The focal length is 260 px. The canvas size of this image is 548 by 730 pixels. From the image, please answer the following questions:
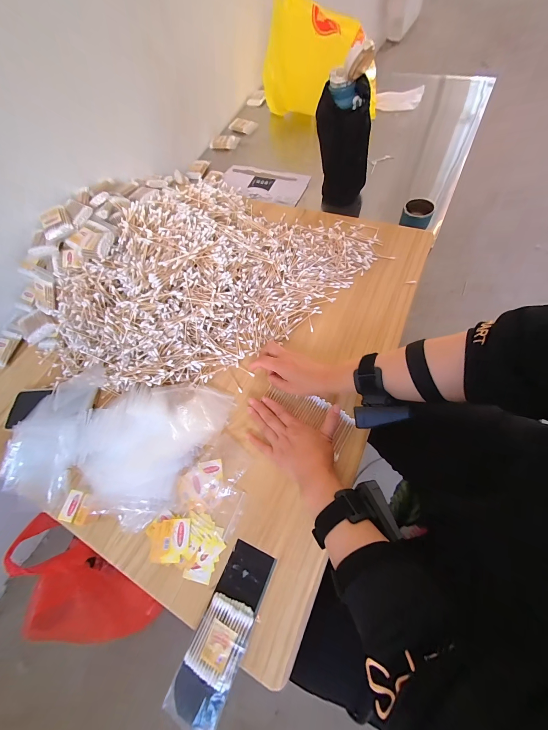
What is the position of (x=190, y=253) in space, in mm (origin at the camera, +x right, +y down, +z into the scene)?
(-142, -190, 442)

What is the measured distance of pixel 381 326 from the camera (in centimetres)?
49.2

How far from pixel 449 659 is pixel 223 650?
259 mm

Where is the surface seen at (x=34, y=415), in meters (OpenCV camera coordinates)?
(-0.421, 0.089, 0.458)

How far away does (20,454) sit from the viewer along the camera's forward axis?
43.5 cm

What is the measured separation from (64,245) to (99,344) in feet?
0.806

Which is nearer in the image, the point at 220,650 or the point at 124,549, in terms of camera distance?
the point at 220,650

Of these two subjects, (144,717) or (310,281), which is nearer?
(310,281)

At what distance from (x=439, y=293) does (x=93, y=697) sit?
2.023m

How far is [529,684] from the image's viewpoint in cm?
16.5

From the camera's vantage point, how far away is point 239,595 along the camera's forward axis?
338 mm

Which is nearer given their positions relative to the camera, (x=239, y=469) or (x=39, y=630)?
(x=239, y=469)

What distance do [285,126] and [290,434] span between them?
1176mm

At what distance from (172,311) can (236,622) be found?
449 mm

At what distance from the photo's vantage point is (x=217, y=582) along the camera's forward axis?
1.138ft

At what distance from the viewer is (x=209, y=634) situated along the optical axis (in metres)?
0.315

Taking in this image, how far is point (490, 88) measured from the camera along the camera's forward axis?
2.830ft

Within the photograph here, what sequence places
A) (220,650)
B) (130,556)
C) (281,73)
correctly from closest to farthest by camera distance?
(220,650)
(130,556)
(281,73)

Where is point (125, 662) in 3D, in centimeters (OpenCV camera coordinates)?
(-59.0, 118.3, 103.4)

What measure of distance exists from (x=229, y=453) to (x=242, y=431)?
0.040 meters

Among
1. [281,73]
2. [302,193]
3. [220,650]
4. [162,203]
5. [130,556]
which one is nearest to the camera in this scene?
[220,650]

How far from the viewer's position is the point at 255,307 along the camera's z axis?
0.511 meters

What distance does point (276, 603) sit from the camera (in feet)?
1.068
